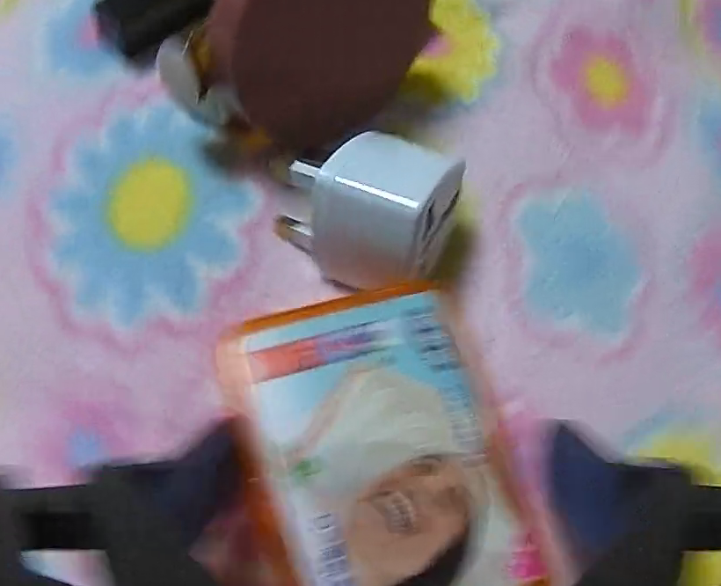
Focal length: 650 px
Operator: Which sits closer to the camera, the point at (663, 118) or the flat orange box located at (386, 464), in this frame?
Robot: The flat orange box located at (386, 464) is nearer the lens.
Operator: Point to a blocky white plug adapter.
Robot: (386, 208)
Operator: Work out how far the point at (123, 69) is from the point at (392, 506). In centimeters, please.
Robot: Close to 17 centimetres.
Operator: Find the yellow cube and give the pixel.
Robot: No yellow cube in view, so I can't say.
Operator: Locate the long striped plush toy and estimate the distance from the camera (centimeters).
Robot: I can't spot any long striped plush toy.
